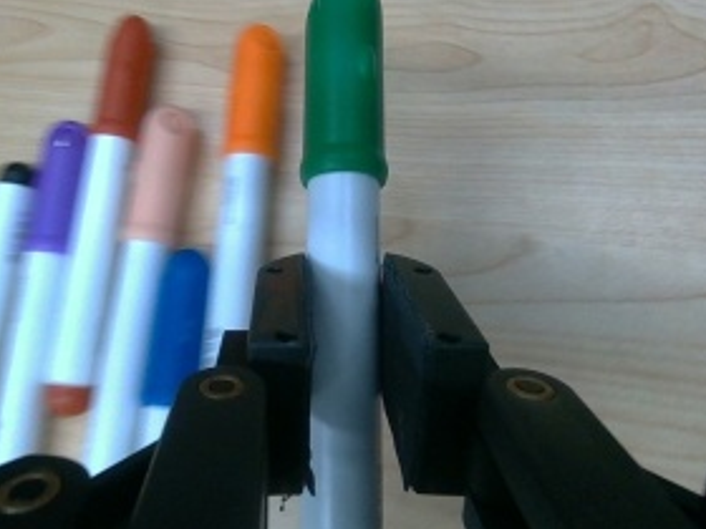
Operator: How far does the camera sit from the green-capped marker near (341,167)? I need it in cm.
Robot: ~10.6 cm
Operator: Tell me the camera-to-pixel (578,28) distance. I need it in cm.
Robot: ~17.7 cm
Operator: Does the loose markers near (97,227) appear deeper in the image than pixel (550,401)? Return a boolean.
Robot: true
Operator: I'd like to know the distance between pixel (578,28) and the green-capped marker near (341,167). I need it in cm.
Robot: ~11.4 cm
